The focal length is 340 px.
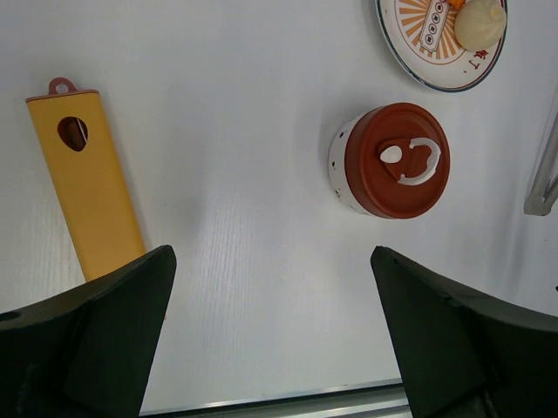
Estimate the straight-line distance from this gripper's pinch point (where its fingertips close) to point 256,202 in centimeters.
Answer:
19.8

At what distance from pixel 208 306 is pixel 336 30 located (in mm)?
319

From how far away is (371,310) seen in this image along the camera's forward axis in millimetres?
403

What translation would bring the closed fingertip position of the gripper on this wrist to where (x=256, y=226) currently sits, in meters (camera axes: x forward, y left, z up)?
(0.197, 0.022, 0.004)

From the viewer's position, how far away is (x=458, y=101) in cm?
43.4

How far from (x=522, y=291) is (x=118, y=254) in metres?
0.547

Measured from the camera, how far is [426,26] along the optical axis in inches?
15.87

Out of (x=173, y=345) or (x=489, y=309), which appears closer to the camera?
(x=489, y=309)

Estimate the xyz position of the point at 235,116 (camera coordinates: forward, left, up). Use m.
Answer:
(0.332, 0.043, 0.094)

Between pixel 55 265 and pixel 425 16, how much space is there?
473mm

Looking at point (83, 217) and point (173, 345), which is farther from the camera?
point (173, 345)

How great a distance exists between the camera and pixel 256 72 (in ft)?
1.105

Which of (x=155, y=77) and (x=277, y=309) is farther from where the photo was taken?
(x=277, y=309)

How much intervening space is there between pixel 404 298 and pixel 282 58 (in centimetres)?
29.8

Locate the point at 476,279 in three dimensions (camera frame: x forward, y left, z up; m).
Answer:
(0.463, -0.269, -0.092)

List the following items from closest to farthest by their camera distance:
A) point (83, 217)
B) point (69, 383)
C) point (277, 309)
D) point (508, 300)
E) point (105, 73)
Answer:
point (69, 383) < point (83, 217) < point (105, 73) < point (277, 309) < point (508, 300)

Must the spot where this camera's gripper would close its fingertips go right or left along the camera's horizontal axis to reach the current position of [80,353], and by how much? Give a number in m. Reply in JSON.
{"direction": "left", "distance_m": 0.044}

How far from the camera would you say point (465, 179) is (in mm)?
445

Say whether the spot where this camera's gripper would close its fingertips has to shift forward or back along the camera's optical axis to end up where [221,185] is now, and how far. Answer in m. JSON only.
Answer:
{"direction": "forward", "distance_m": 0.182}

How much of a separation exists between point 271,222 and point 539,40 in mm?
476

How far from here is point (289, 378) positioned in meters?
0.369

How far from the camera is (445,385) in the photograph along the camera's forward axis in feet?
0.290

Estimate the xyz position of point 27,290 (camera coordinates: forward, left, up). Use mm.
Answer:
(277, 209, -65)

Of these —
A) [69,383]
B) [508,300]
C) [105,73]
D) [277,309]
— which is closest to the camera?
[69,383]

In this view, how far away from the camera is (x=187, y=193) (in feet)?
1.048

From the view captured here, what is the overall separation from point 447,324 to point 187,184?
0.892 feet

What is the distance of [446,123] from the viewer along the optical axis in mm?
429
